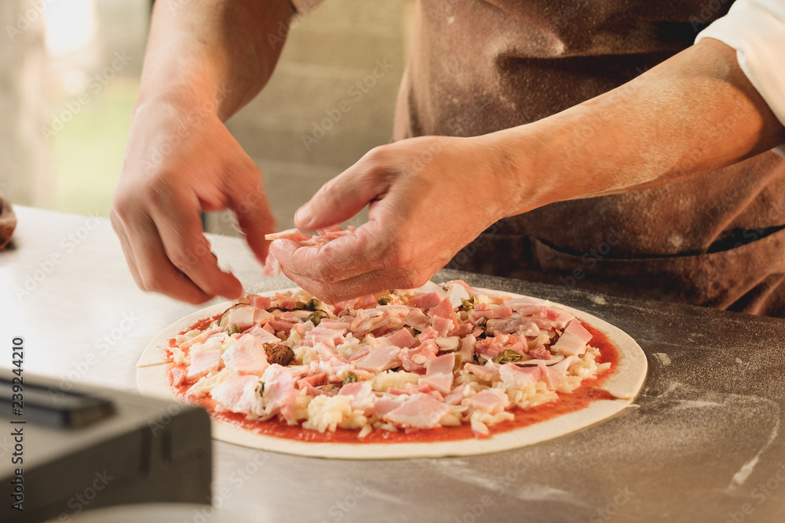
Along the viewing direction, how far away is the pizza dough, in mm?

600

Range to the spot at 392,385, in mm?

655

What's the z-distance of the spot at 331,197 from the camera, in mm?

645

1000 millimeters: is the chopped ham piece at 418,412 farther than that from the camera?

No

Work out how far the uncooked pizza is from the camera's viewpoint. In mm, please.

681

Range to the spot at 442,248, in mm?

654

distance from camera to the spot at 404,176, in mm?

635

